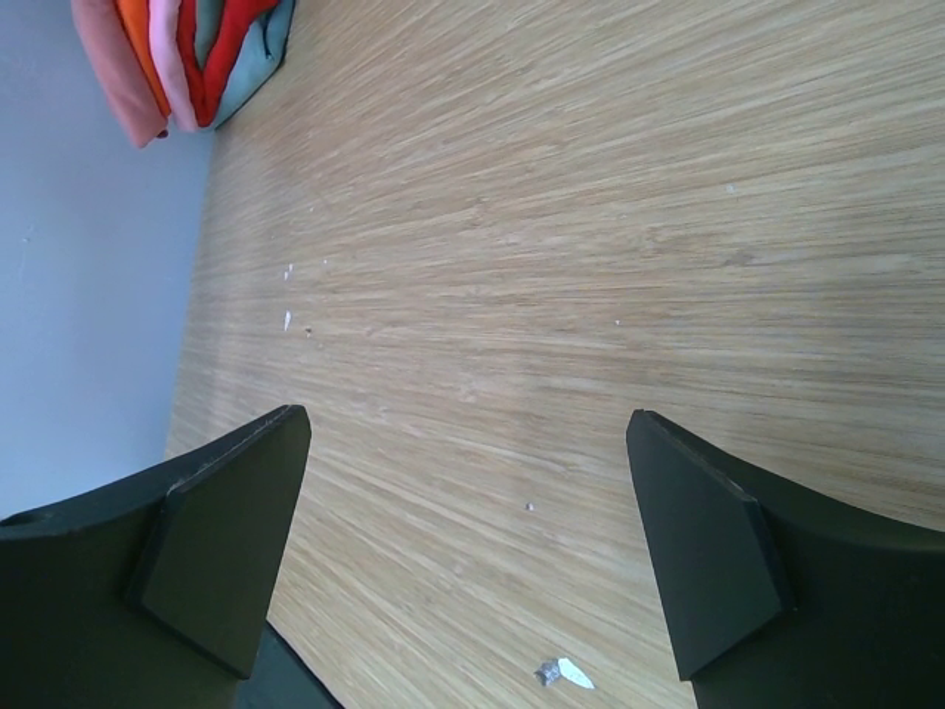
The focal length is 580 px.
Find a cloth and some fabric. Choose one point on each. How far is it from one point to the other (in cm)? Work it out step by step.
Cloth: pixel (267, 37), depth ≈ 54.5 cm
Fabric: pixel (112, 59), depth ≈ 54.7 cm
Offset across the image ≈ 15.1 cm
Depth offset = 54.7 − 54.5 = 0.2 cm
Straight-line distance = √(offset across the image² + depth offset²) = √(15.1² + 0.2²) = 15.1 cm
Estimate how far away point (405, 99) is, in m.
0.360
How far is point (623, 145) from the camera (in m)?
0.222
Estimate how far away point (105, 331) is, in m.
0.731
